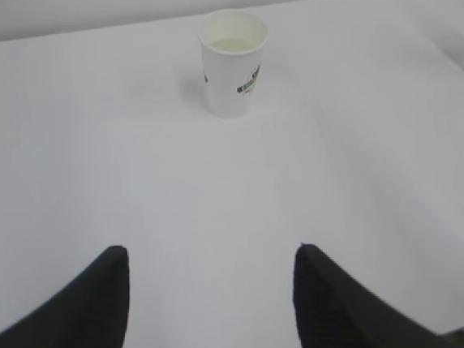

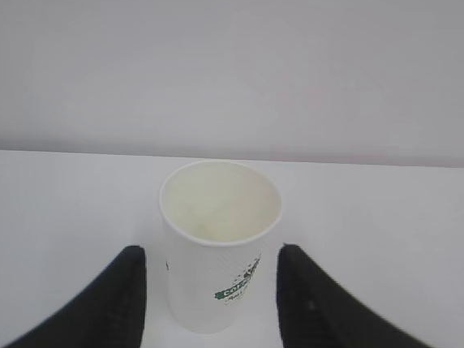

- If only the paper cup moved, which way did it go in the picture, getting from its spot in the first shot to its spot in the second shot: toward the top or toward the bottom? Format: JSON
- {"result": "toward the bottom"}
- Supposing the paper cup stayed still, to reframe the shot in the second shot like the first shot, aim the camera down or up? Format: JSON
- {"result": "down"}
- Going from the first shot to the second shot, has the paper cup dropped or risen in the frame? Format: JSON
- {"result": "dropped"}
